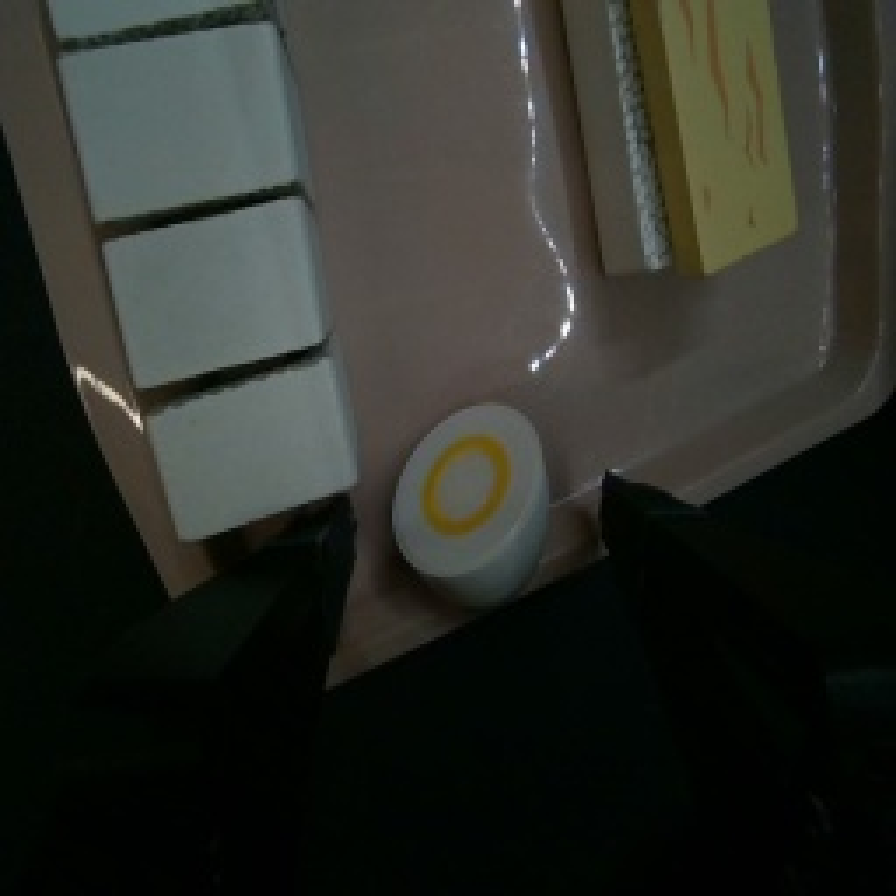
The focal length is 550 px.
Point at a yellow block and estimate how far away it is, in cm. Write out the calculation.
Location: (708, 68)
Edge pixels: (657, 139), (781, 118)
Size in the image = √((781 − 657)² + (139 − 118)²) = 126 px
True size ≈ 2.8 cm
Distance from the camera = focal length × true size ÷ size in the image = 550 × 2.8 ÷ 126 = 12.2 cm
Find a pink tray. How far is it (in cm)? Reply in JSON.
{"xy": [453, 190], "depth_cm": 13.3}
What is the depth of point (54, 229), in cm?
11.0
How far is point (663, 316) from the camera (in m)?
0.147
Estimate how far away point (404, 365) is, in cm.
13.5
